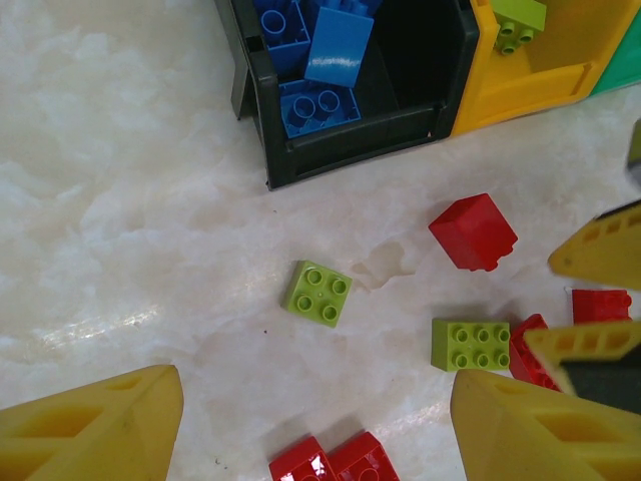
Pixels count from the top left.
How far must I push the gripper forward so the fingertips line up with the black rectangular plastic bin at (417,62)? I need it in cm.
That'd be 19.3 cm.
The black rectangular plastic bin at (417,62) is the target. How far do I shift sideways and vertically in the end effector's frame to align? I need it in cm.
It's 6.0 cm right and 6.6 cm up.
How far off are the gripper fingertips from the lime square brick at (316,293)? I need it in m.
Around 0.138 m, I'd say.
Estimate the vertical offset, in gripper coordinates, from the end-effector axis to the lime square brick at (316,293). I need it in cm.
Move 5.6 cm down.
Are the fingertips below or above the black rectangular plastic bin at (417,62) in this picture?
The fingertips appear below the black rectangular plastic bin at (417,62) in the picture.
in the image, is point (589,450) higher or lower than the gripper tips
In the image, point (589,450) appears lower than the gripper tips.
